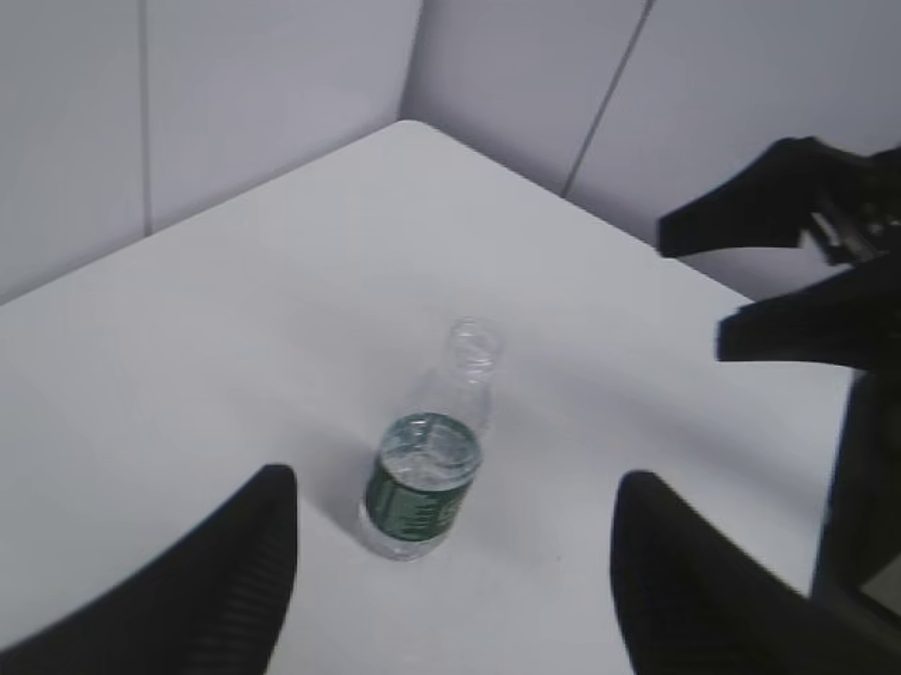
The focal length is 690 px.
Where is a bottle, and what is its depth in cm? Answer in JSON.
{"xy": [430, 450], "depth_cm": 39.6}
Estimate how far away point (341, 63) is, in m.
0.738
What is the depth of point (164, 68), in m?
0.541
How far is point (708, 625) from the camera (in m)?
0.082
